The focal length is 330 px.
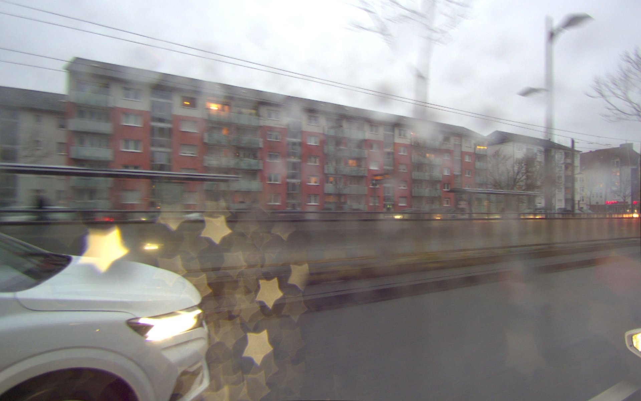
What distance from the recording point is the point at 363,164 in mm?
49391

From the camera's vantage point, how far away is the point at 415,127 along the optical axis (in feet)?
25.4

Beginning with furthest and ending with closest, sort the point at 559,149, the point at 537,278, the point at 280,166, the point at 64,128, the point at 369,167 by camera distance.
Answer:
the point at 369,167
the point at 280,166
the point at 64,128
the point at 559,149
the point at 537,278

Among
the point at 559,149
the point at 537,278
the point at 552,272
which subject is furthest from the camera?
the point at 559,149

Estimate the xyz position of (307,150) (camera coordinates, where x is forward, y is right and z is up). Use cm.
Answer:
(4478, -203, 687)

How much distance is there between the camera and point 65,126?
105 feet

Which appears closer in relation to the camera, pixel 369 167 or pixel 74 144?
pixel 74 144

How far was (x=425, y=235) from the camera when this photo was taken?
6907 millimetres

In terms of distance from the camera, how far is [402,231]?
6.62 metres

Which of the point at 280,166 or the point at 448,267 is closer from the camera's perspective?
the point at 448,267

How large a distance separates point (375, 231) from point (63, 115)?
43493 millimetres

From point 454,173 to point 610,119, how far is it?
48.4 m

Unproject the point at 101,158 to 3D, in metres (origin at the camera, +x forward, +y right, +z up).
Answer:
(33.89, -22.81, 4.36)

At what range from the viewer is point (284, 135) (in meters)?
43.1

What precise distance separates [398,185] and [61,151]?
44062 mm

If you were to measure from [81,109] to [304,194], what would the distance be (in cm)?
2611

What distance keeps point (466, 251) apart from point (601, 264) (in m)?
3.85

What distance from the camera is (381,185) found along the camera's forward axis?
50.8 meters

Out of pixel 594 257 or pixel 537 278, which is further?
pixel 594 257

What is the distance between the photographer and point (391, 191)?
52064 mm

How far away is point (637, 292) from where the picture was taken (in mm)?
5788

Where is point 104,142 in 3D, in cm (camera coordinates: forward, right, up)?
(3474, -2304, 610)

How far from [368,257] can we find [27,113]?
145 feet
